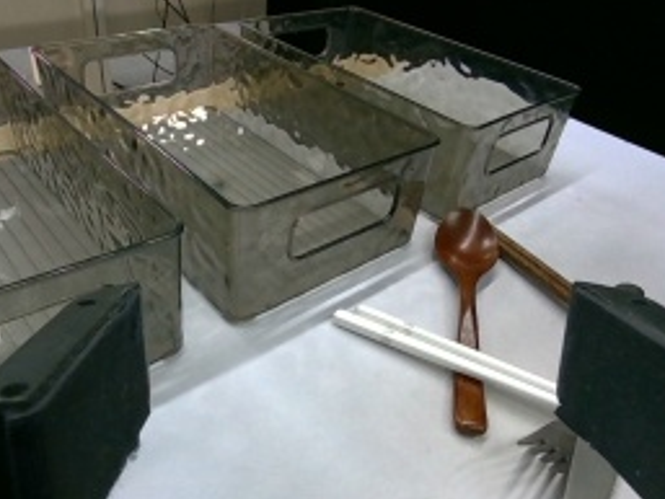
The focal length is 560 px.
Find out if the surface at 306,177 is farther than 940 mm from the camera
No.

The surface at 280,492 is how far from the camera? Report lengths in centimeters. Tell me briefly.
The surface at 280,492 is at a depth of 23.1 cm.

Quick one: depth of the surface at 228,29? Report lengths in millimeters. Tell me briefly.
In camera coordinates, the surface at 228,29 has a depth of 501 mm.

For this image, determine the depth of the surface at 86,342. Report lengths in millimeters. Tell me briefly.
The camera sees the surface at 86,342 at a depth of 74 mm.

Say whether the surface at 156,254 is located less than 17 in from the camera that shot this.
Yes.

